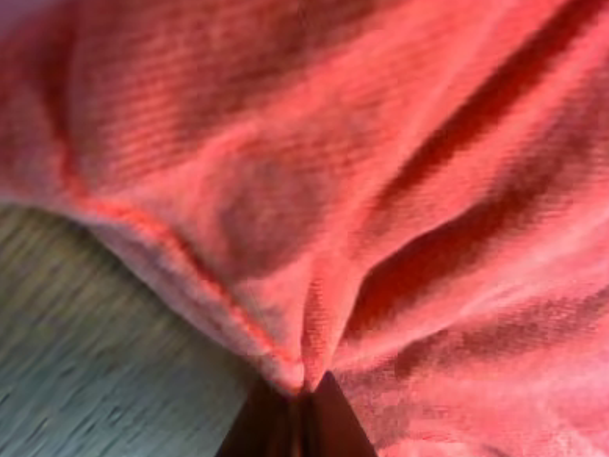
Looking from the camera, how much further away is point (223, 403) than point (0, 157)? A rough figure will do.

around 32 mm

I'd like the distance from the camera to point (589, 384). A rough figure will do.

around 94 mm

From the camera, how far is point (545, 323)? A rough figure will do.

around 86 mm

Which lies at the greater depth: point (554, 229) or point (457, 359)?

point (457, 359)

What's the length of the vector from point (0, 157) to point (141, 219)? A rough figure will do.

around 20 mm

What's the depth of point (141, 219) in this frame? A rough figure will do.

around 70 mm

